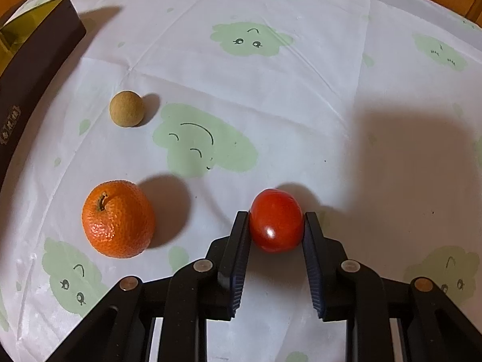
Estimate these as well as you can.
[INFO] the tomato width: 2.6 centimetres.
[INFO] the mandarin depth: 9.1 centimetres.
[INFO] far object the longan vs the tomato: The longan.
